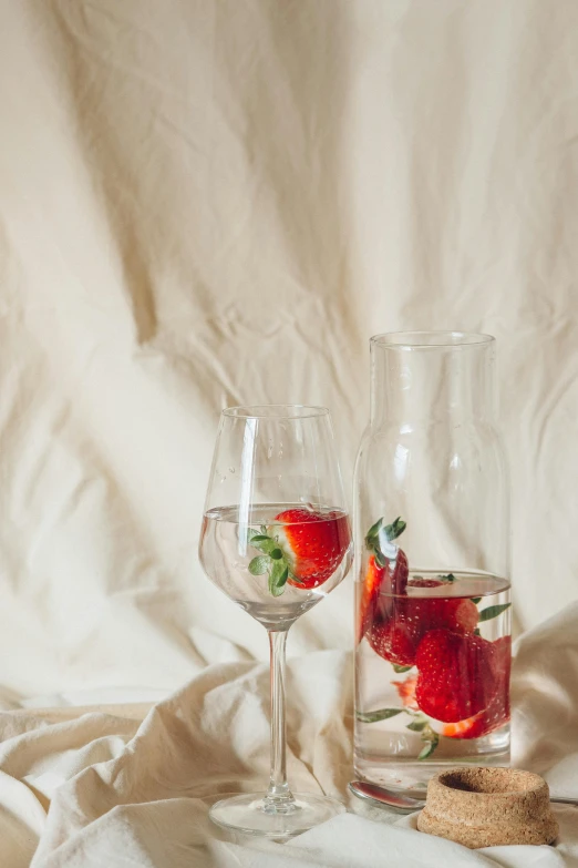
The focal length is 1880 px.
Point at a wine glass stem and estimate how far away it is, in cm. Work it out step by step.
Location: (278, 734)
Edges: (276, 630), (278, 812)
Size in the image = √((278 − 276)² + (812 − 630)²) = 182 px
Physical size ≈ 10.2 cm
Distance = focal length × physical size / size in the image = 1880 × 10.2 / 182 = 105.4 cm
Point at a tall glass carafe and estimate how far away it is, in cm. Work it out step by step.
Location: (431, 561)
Edges: (424, 784), (434, 335)
Size in the image = √((434 − 424)² + (784 − 335)²) = 449 px
Physical size ≈ 26.0 cm
Distance = focal length × physical size / size in the image = 1880 × 26.0 / 449 = 108.9 cm
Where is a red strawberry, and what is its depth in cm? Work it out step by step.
Location: (382, 572)
Edges: (360, 641), (395, 519)
Size in the image = √((395 − 360)² + (641 − 519)²) = 127 px
Physical size ≈ 7.3 cm
Distance = focal length × physical size / size in the image = 1880 × 7.3 / 127 = 108.1 cm
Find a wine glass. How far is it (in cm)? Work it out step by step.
Location: (276, 564)
Edges: (276, 405), (276, 837)
Size in the image = 837 − 405 = 432 px
Physical size ≈ 23.6 cm
Distance = focal length × physical size / size in the image = 1880 × 23.6 / 432 = 102.7 cm
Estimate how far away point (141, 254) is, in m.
1.36
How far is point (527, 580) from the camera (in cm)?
136.7
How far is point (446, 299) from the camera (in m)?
1.36
